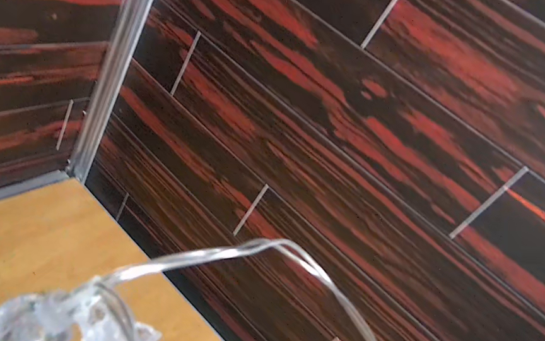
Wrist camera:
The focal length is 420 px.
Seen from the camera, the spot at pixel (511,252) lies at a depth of 58 cm.
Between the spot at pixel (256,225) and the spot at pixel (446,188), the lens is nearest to the spot at pixel (446,188).
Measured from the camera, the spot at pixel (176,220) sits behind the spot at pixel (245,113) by 11 cm.
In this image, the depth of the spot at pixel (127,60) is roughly 75 cm.
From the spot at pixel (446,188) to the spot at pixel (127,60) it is 54 cm.
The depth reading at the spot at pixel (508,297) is 59 cm.
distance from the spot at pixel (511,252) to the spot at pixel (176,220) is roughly 50 cm
